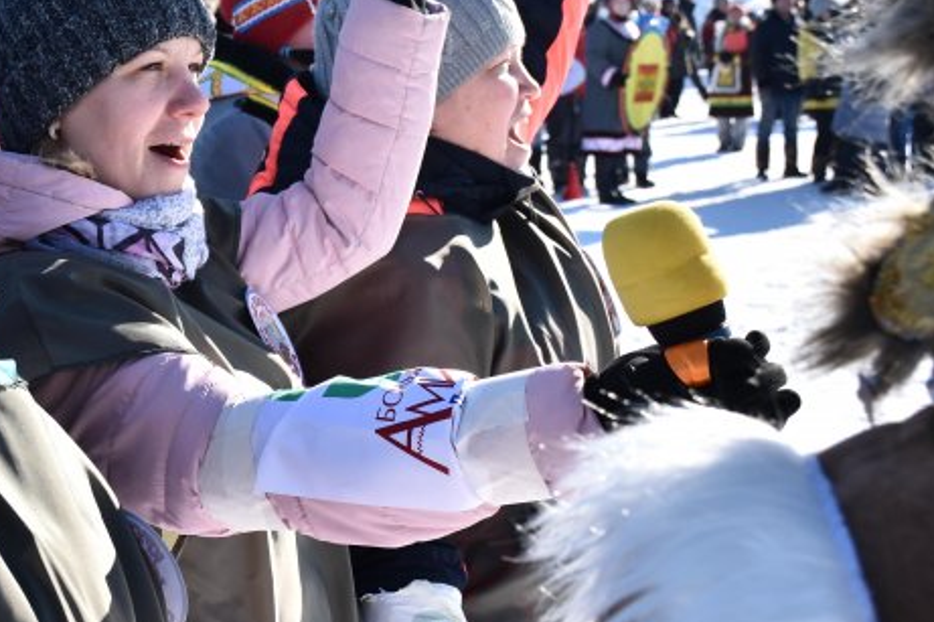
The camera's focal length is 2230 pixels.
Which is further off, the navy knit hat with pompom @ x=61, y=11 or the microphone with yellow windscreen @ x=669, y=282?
The navy knit hat with pompom is deeper.

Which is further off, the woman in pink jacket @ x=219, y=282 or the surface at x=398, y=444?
The woman in pink jacket @ x=219, y=282 is deeper.

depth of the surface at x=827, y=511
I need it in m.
Estimated at 1.084 meters.

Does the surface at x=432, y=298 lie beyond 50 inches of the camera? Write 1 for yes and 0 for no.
1

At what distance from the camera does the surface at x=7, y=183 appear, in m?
1.917 meters or so.

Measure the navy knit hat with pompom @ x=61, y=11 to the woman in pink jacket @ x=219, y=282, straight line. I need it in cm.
It comes to 29.1 centimeters.

